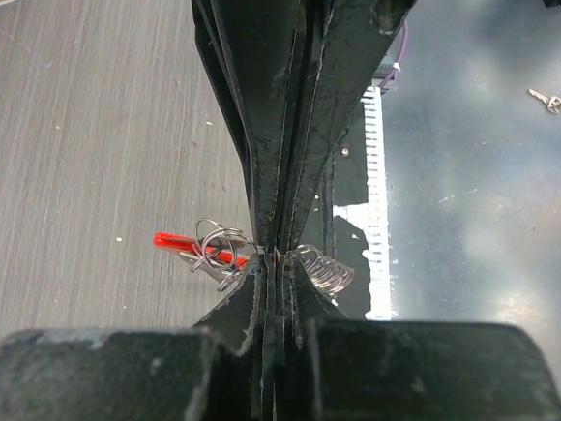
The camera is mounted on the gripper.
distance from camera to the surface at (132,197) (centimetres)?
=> 46.8
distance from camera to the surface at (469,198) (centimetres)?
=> 49.3
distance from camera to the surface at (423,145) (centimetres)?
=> 51.0
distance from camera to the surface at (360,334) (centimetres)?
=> 3.4
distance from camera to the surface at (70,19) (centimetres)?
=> 53.2
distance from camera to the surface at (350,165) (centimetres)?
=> 49.4
